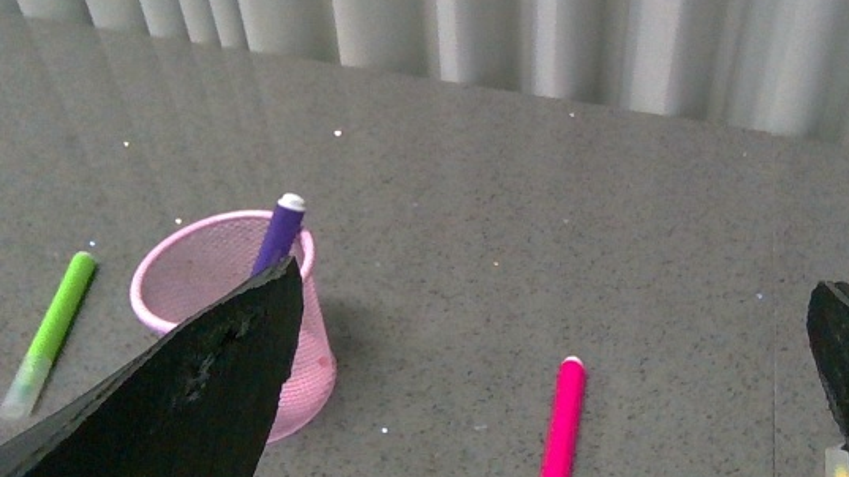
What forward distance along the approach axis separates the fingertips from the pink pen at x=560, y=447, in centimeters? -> 13.3
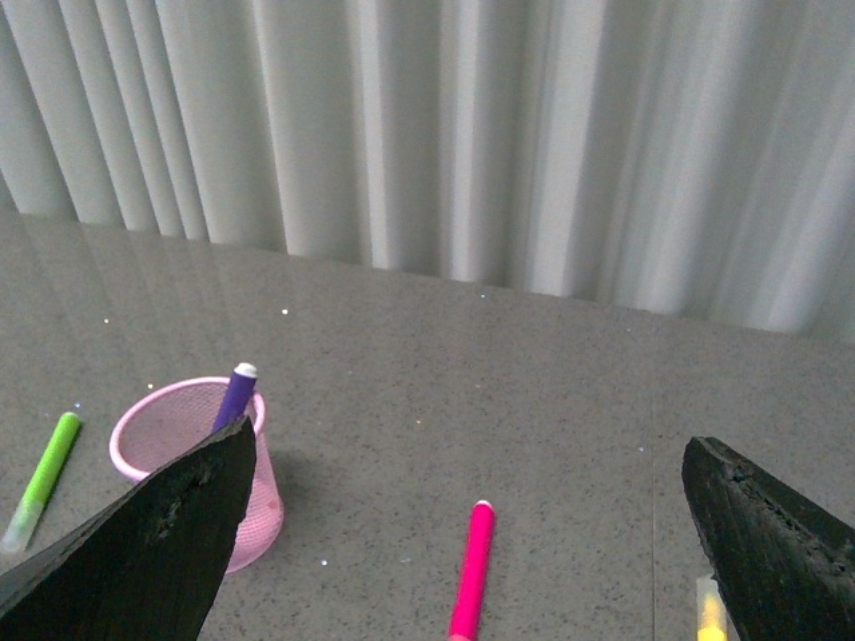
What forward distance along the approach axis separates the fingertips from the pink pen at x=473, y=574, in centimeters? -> 13.5
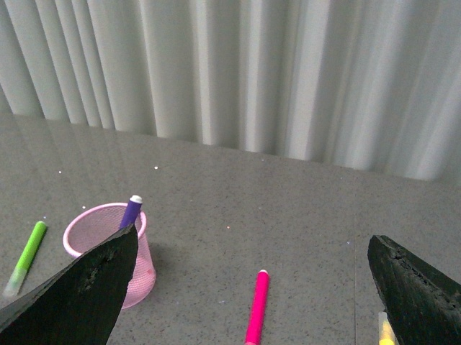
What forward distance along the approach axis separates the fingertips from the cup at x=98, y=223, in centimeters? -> 20.4
